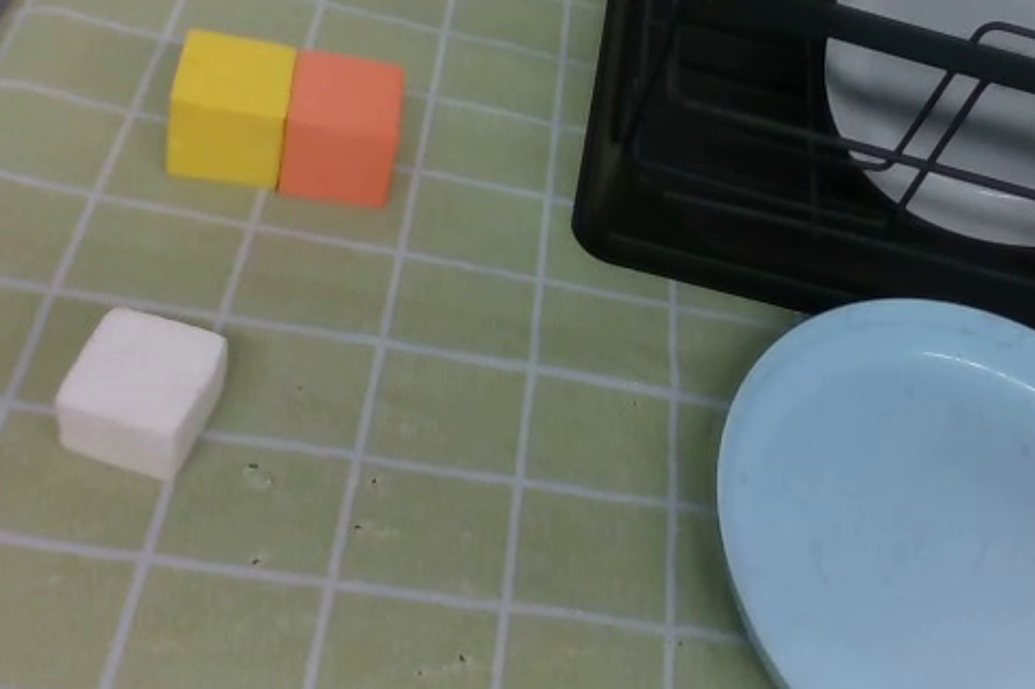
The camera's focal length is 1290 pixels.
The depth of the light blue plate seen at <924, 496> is 18in.
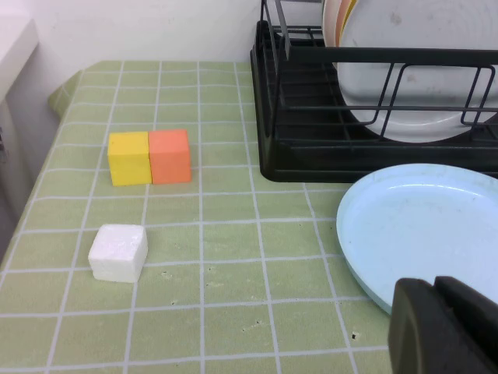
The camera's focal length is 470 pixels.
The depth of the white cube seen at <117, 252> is 14in.
